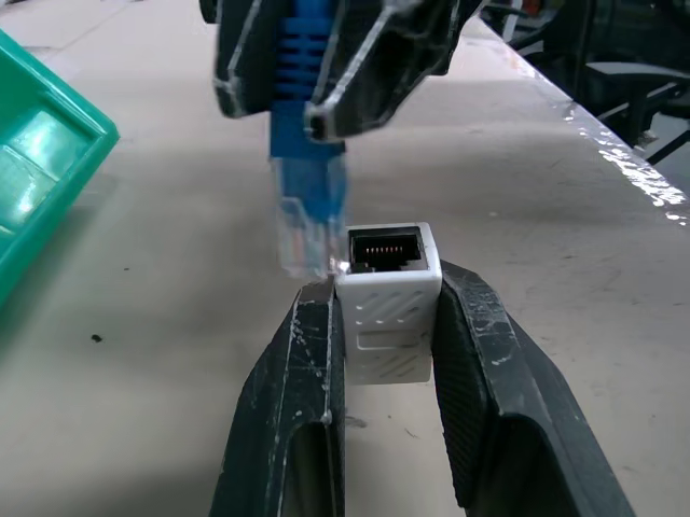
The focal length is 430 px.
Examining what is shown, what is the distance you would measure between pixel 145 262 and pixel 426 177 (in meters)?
0.12

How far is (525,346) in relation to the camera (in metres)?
0.07

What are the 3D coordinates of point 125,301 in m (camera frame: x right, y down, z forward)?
(-0.071, 0.013, 0.137)

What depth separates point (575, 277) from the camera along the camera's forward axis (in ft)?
0.49

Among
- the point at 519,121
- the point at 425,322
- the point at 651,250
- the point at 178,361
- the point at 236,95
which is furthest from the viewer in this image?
the point at 519,121

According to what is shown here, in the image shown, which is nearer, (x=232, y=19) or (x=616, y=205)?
(x=232, y=19)

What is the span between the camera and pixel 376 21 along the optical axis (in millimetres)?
62

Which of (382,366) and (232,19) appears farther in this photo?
(382,366)

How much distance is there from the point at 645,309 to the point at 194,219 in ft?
0.55

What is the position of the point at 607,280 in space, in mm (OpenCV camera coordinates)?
(93, 7, 149)

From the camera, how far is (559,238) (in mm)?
167

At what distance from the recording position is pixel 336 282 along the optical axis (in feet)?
0.27

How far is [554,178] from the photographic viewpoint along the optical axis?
0.20 metres

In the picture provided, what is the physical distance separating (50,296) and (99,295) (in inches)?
0.64

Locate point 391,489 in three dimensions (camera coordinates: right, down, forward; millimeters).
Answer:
(10, 50, 92)

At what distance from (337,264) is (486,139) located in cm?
17.8

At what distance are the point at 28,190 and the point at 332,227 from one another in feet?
0.38

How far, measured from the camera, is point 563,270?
0.15 metres

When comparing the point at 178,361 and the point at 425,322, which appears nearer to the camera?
the point at 425,322

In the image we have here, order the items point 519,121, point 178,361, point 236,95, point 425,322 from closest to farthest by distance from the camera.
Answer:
point 236,95, point 425,322, point 178,361, point 519,121

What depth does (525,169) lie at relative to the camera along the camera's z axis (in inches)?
8.21

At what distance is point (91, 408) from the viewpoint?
0.11m

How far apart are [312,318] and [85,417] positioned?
0.07m
